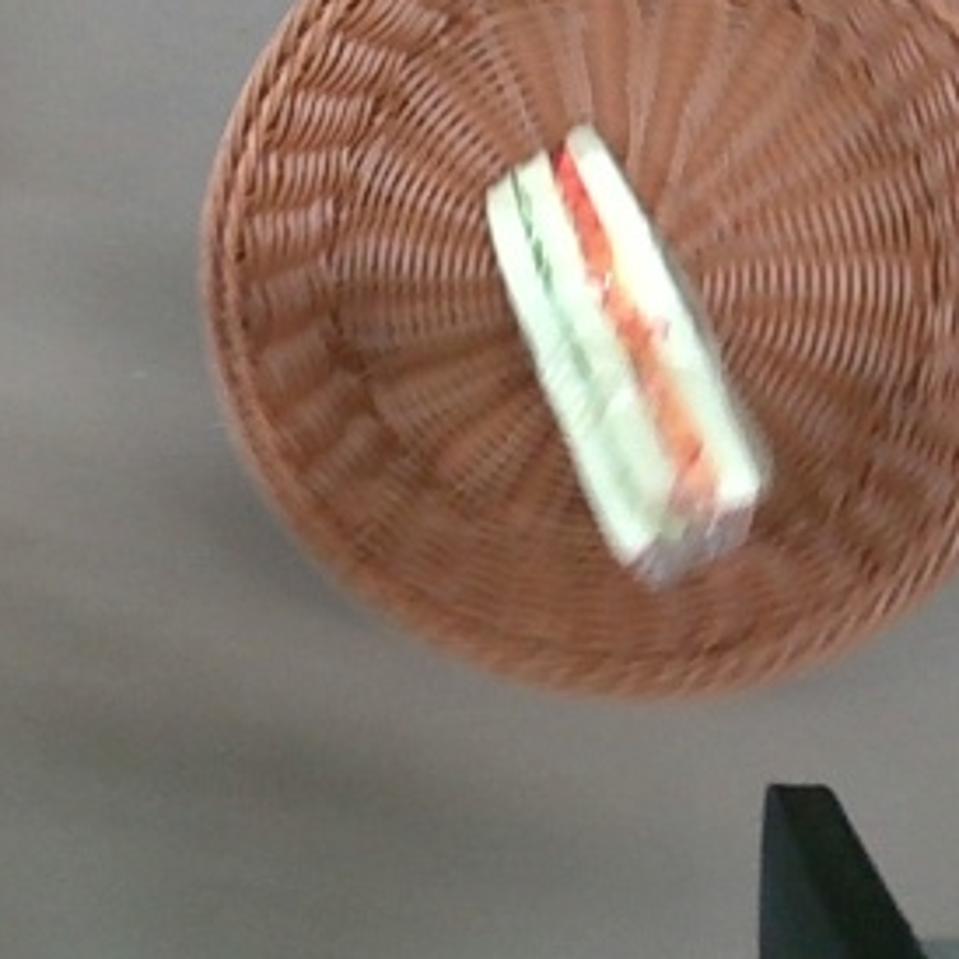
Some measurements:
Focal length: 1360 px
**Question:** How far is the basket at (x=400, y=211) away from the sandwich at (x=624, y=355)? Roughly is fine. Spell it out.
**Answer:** One hundred twenty-two millimetres.

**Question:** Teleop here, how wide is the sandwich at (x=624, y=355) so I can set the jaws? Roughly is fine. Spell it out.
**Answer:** Fifty-two millimetres.

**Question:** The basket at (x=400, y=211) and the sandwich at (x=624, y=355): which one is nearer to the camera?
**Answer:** The sandwich.

